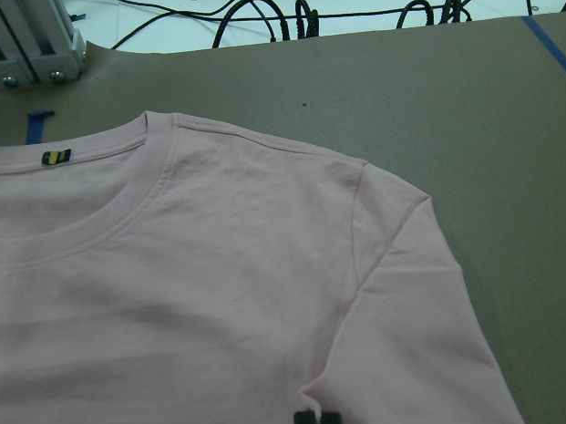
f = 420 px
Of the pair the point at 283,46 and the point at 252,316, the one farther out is the point at 283,46.
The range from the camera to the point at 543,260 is 23.6 cm.
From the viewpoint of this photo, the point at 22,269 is 22.8 cm away.
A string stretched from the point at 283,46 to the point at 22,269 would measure 24.7 cm.
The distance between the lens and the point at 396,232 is 24.2 cm.
